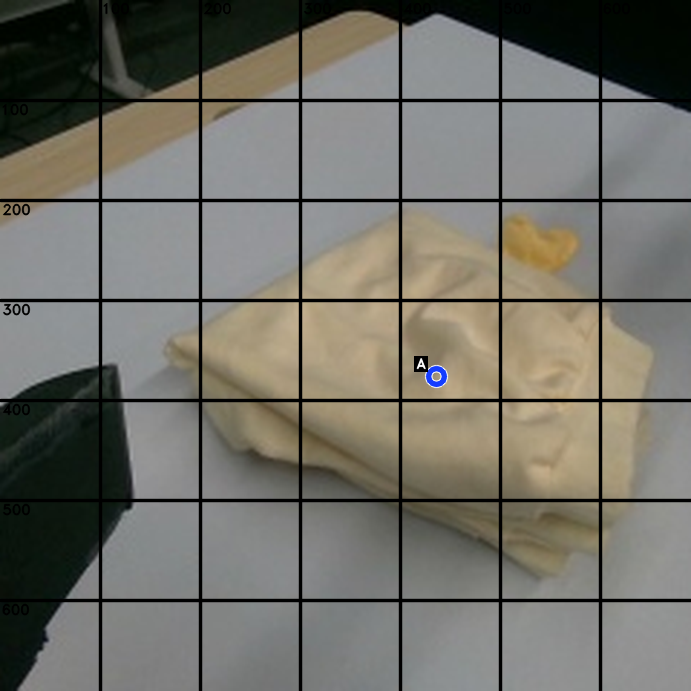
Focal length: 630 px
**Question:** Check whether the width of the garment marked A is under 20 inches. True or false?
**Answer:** True.

